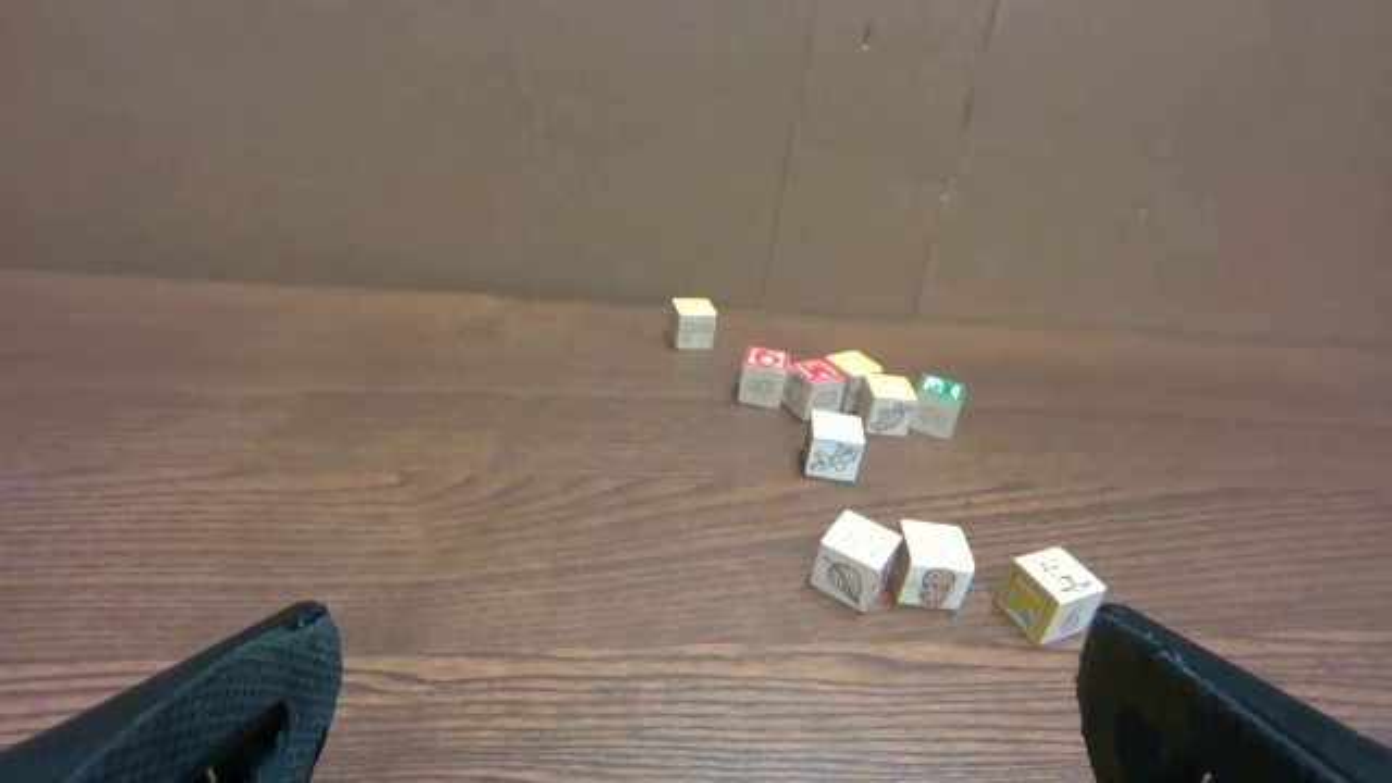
the block at (853, 566) measured width = 3.4 cm.
line length the block at (853, 566) to the green-topped cube at (940, 390) = 19.1 cm.
the green-topped cube at (940, 390) camera distance = 47.3 cm.
